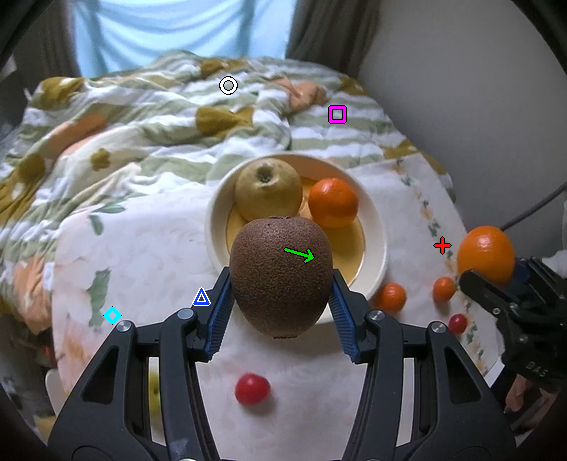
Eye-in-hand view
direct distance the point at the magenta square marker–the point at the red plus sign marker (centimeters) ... 63.2
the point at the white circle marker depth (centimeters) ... 72.3
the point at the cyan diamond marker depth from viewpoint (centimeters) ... 16.2
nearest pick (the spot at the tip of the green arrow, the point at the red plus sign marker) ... spot at the tip of the green arrow
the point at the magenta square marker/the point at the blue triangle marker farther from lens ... point at the magenta square marker
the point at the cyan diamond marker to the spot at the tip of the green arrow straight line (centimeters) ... 22.2
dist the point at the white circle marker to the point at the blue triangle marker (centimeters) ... 85.5
